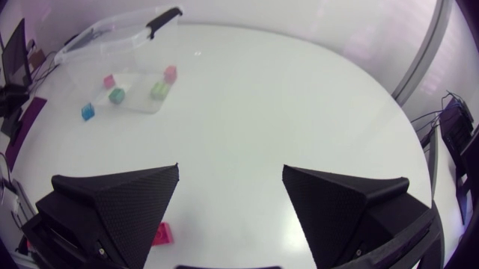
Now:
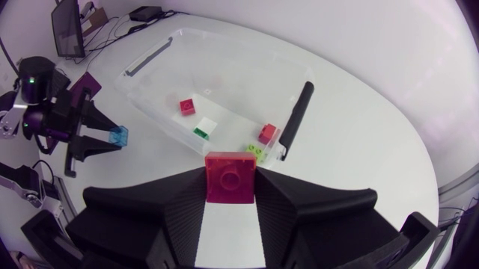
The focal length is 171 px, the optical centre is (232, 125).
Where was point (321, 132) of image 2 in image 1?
[222, 66]
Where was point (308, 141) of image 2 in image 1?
[210, 73]
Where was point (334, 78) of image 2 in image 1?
[233, 35]
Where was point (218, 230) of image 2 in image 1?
[138, 159]
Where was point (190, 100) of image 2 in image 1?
[111, 75]
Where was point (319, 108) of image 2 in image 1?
[218, 54]
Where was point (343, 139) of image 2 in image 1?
[246, 66]
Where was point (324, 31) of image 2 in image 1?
[218, 5]
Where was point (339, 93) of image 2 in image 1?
[238, 42]
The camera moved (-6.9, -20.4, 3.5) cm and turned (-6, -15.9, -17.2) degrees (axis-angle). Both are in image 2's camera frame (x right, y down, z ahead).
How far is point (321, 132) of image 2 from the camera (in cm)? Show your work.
Same point in image 1: (222, 66)
Lens distortion: too large to triangulate
Depth ≈ 37.1 cm
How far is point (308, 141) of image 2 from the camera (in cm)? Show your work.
Same point in image 1: (210, 73)
Lens distortion: too large to triangulate
Depth ≈ 36.1 cm
